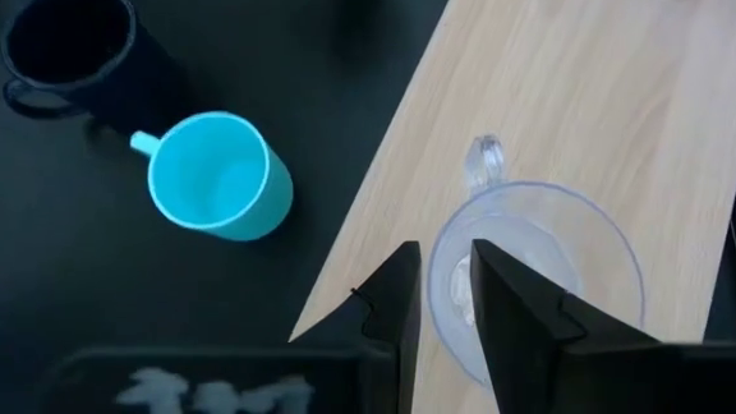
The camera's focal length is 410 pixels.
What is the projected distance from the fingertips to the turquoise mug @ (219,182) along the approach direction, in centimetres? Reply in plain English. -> Counting only the direction the gripper points, the turquoise mug @ (219,182) is ahead of the jaw tips by 24.7 cm.
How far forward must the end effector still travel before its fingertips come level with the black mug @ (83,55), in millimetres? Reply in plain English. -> The forward distance from the fingertips along the tool axis to the black mug @ (83,55) is 292 mm.
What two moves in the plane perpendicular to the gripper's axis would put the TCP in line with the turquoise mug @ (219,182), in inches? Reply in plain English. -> The sideways and vertical offset from the gripper's axis to the turquoise mug @ (219,182) is 7.0 in to the left and 2.8 in down.
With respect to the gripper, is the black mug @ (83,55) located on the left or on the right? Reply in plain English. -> Compared with the jaws, the black mug @ (83,55) is off to the left.
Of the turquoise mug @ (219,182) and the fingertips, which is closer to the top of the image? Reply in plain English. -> The turquoise mug @ (219,182) is nearer the top of the image than the fingertips.
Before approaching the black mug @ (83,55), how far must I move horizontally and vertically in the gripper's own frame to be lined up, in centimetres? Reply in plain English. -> The alignment correction needed for the black mug @ (83,55) in the tool frame is 30.3 cm to the left and 3.6 cm up.
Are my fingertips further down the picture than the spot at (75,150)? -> Yes.
